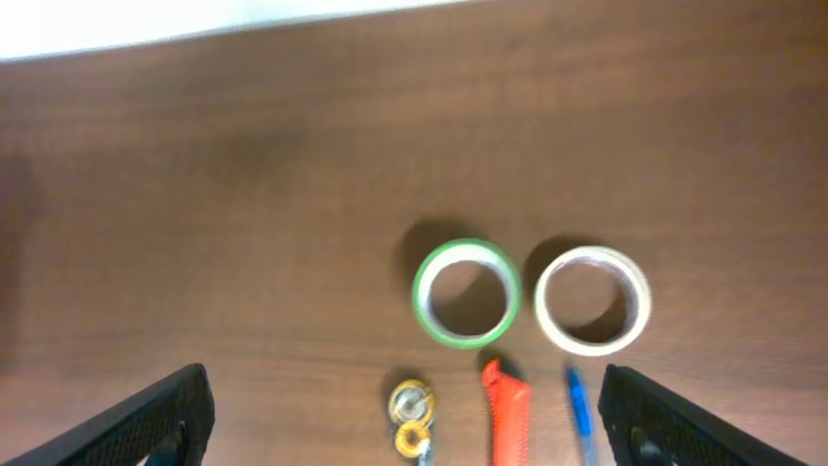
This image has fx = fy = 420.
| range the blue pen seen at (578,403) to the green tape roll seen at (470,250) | 15.9 cm. |
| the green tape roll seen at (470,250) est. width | 9.1 cm. |
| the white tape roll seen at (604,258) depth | 36.7 cm. |
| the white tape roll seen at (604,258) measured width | 9.6 cm. |
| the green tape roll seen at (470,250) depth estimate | 36.7 cm. |
